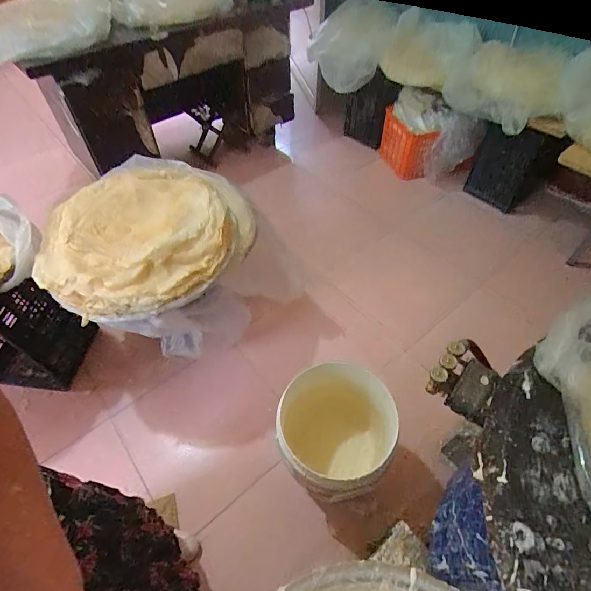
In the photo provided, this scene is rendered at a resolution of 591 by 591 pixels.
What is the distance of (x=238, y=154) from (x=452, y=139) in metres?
1.32

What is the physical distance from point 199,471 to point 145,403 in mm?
323

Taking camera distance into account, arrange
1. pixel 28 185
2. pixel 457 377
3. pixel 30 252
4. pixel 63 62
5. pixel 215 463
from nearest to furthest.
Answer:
1. pixel 457 377
2. pixel 30 252
3. pixel 215 463
4. pixel 63 62
5. pixel 28 185

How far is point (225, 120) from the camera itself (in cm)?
224.4

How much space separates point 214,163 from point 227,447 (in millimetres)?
1914

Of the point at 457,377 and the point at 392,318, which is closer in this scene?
the point at 457,377

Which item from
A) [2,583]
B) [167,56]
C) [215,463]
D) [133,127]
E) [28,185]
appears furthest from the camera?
[28,185]

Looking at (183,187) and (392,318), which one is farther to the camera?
(392,318)

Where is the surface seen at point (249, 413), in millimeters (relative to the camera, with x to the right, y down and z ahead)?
(-161, 411, 1282)

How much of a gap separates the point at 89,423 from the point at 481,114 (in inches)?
78.77

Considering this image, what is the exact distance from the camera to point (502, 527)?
1.379 ft

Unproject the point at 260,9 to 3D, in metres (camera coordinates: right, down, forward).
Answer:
(-0.144, -1.168, 1.498)

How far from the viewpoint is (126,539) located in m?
0.68

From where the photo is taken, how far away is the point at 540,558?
0.39 meters

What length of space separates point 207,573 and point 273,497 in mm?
261

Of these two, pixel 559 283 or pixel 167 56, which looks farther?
pixel 559 283

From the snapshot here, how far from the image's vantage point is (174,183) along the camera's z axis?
45.70 inches

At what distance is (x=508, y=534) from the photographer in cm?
41.3

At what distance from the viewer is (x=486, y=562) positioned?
593 mm

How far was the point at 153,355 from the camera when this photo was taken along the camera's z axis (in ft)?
4.65

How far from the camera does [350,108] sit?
2.58 metres

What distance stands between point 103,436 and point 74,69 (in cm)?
138.9

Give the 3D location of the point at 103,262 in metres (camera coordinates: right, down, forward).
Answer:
(-0.510, -0.088, 0.974)
